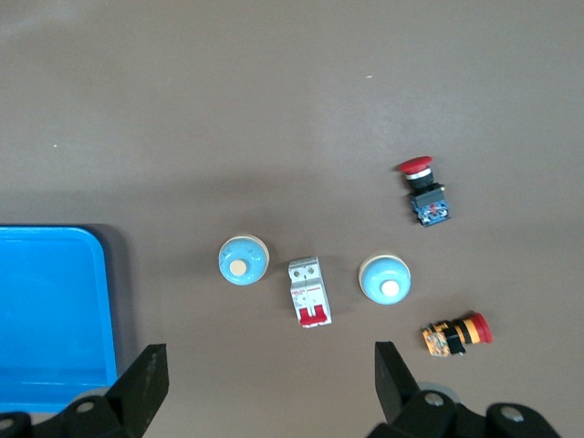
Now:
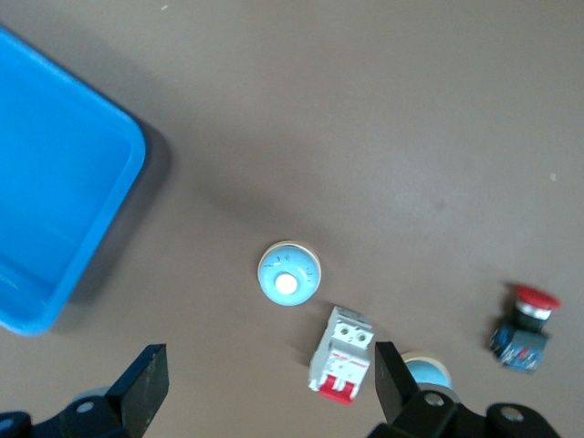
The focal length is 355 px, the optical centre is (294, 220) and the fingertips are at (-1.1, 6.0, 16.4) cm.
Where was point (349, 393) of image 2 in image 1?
[323, 312]
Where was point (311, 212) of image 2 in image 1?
[231, 209]
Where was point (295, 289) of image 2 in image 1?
[246, 267]
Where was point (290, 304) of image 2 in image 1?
[255, 279]
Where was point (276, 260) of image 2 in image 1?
[223, 256]
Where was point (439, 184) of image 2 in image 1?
[299, 133]
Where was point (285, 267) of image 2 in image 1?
[231, 257]
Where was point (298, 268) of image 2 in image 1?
[239, 252]
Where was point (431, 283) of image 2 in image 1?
[343, 203]
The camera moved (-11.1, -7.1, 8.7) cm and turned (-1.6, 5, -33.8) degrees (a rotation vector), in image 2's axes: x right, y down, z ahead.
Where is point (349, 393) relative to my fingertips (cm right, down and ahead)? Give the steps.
Match in image 1: (323, 312)
Lens distortion: small
Without the rotation = (323, 312) rotated by (1.6, -5, 33.8) degrees = (241, 294)
Disparity in x = 241 - 349 = -108 px
Pixels from centre = 241 - 294 = -53 px
Depth = (focal length * move right - pixels from centre * move ahead) / disparity = (355 * (-11.1) - (-53) * 8.7) / (-108) = (-3940.5 - (-461.1)) / (-108) = -3479.4 / (-108) = 32.2 cm
Right of the camera: about 5.1 cm
Down from the camera: about 15.9 cm
From the fingertips = (right, down, depth) - fingertips = (5.1, 15.9, 32.2) - (-1.1, 6.0, 16.4) = (6.2, 9.9, 15.8) cm
Between the fingers? no
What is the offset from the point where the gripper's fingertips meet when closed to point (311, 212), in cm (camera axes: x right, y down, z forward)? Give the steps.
Match in image 1: (231, 209)
Lens distortion: small
Without the rotation = (231, 209) rotated by (1.6, -5, 33.8) degrees = (220, 156)
Disparity in x = 220 - 311 = -91 px
Pixels from centre = 220 - 294 = -74 px
Depth = (focal length * move right - pixels from centre * move ahead) / disparity = (355 * (-11.1) - (-74) * 8.7) / (-91) = (-3940.5 - (-643.8)) / (-91) = -3296.7 / (-91) = 36.2 cm
Right of the camera = (x - centre x) * depth / focal length = (311 - 294) * 36.2 / 355 = 1.7 cm
Down from the camera = (y - centre y) * depth / focal length = (212 - 220) * 36.2 / 355 = -0.8 cm
From the fingertips = (right, down, depth) - fingertips = (1.7, -0.8, 36.2) - (-1.1, 6.0, 16.4) = (2.8, -6.8, 19.8) cm
Between the fingers? no
